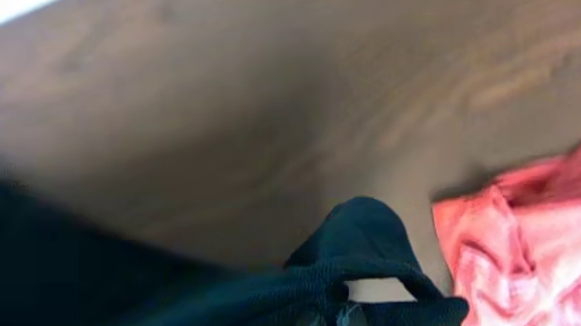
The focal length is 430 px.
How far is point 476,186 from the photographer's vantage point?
0.437 metres

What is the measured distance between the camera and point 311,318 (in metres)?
0.083

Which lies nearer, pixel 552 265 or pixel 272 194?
pixel 552 265

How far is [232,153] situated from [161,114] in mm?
99

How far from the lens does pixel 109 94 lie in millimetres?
534

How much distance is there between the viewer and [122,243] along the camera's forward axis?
0.491m

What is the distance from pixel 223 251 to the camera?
0.470 metres

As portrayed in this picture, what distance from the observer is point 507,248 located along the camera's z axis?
0.370 metres

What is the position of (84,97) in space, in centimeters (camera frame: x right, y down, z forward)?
(-24.4, -7.8, 53.8)

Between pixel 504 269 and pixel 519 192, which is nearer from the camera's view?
pixel 504 269

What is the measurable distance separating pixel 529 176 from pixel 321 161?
0.217m

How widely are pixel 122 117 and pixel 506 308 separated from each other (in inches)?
18.01

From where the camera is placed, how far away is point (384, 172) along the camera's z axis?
45.7cm

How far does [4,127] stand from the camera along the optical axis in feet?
1.798

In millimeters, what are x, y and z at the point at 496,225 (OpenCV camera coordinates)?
(190, 58, 378)

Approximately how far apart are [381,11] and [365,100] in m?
0.110

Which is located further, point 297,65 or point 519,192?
point 297,65

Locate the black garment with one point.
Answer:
(109, 314)
